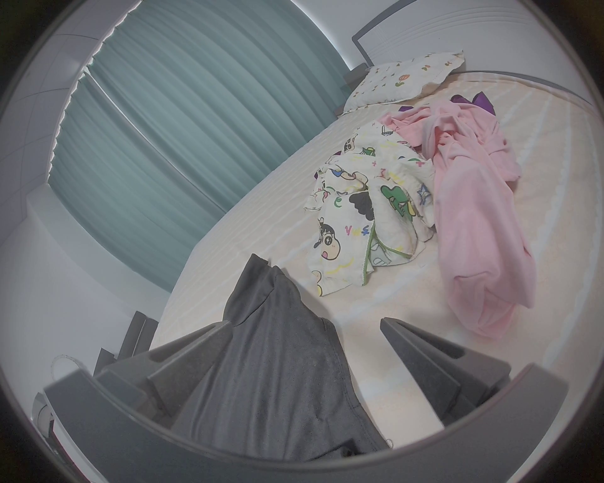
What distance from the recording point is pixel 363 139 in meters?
0.243

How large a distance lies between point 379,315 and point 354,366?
0.054 metres

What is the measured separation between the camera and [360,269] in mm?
169

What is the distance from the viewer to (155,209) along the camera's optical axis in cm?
134.1

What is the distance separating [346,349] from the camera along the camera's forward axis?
0.459 ft

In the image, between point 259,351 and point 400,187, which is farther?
point 259,351

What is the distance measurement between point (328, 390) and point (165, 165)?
6.025ft

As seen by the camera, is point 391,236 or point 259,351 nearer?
point 391,236

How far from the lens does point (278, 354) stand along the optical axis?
17.0 centimetres

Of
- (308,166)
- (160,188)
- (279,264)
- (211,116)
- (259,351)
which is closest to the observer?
(259,351)

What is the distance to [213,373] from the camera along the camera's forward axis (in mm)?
206

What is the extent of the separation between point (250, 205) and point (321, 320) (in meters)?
0.720

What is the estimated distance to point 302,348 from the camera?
15.4cm

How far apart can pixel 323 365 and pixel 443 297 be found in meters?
0.130

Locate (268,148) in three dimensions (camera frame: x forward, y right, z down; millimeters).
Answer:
(1269, -284, -800)

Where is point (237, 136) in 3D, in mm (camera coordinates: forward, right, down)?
(1161, -536, -877)

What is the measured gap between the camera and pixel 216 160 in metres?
1.233

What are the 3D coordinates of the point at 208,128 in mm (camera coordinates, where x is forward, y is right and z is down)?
(1065, -768, -931)

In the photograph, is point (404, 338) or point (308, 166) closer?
point (404, 338)

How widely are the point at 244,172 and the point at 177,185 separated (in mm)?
681

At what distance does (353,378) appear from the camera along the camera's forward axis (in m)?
0.117

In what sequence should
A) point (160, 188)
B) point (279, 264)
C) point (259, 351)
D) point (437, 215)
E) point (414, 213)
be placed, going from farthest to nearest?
point (160, 188)
point (279, 264)
point (259, 351)
point (414, 213)
point (437, 215)

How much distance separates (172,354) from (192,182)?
1.662 meters
